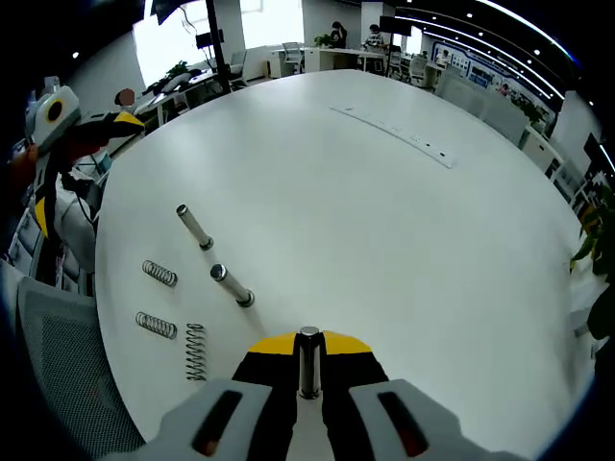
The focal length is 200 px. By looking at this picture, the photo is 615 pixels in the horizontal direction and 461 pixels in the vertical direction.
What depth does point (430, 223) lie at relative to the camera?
0.209 meters

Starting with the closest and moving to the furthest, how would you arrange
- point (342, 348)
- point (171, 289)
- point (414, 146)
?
1. point (342, 348)
2. point (171, 289)
3. point (414, 146)

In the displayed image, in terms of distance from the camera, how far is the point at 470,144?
1.115ft

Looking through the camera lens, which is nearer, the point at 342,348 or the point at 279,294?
the point at 342,348

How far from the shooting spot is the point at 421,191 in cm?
23.8

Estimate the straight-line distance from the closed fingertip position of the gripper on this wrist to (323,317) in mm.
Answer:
34

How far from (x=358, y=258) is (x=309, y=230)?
2.28 inches

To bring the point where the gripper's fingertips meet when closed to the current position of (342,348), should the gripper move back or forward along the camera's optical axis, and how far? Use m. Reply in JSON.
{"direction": "back", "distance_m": 0.041}

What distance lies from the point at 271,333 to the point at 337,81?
2.643ft

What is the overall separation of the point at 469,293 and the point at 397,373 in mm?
113

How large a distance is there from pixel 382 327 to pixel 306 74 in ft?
3.155

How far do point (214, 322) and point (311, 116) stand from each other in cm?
40.3

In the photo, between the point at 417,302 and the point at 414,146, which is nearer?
the point at 417,302

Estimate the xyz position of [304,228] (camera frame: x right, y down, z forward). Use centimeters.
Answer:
(-0.7, -1.0, 20.9)

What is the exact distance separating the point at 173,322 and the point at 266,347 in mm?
137

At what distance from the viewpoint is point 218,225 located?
21.6 cm

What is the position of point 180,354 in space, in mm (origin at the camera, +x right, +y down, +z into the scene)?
(-120, 107, 134)

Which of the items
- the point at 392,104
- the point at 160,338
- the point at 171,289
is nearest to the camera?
the point at 160,338

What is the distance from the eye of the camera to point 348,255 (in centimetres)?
18.9

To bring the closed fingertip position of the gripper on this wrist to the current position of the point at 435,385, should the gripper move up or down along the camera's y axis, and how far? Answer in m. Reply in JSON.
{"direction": "down", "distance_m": 0.065}

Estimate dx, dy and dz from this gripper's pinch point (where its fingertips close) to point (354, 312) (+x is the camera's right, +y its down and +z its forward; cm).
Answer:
(3.2, 0.1, 3.4)

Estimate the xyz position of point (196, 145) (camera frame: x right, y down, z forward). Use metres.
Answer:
(-0.234, -0.189, 0.335)

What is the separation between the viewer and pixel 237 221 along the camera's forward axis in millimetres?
217

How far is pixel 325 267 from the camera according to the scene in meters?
0.184

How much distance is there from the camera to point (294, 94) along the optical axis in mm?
476

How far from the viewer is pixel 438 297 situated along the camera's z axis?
16.0cm

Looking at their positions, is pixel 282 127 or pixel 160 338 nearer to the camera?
pixel 160 338
